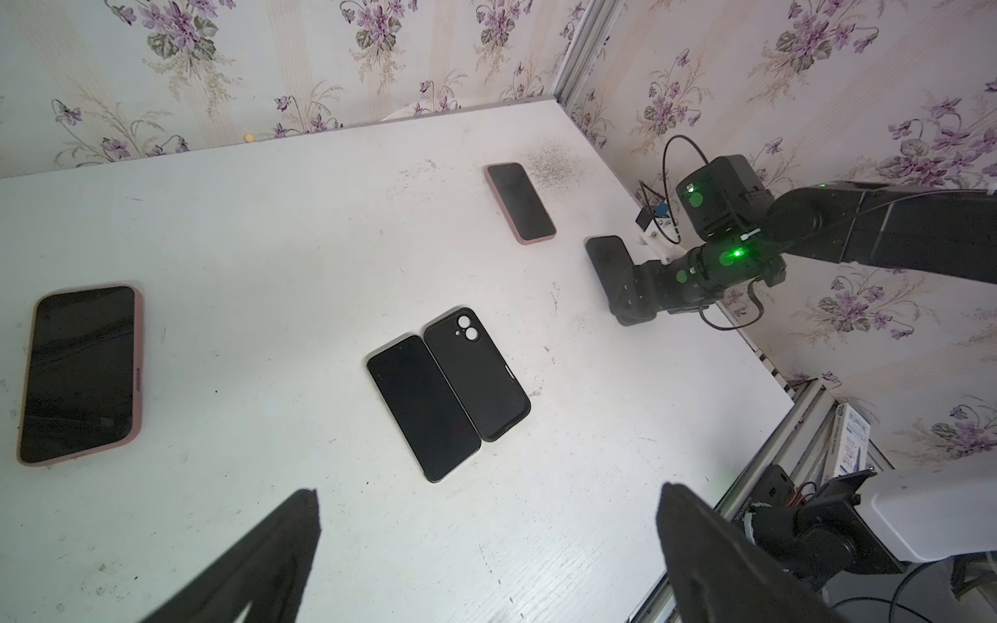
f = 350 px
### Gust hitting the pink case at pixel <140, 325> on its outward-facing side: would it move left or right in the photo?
Right

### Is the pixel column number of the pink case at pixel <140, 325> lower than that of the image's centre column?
Yes

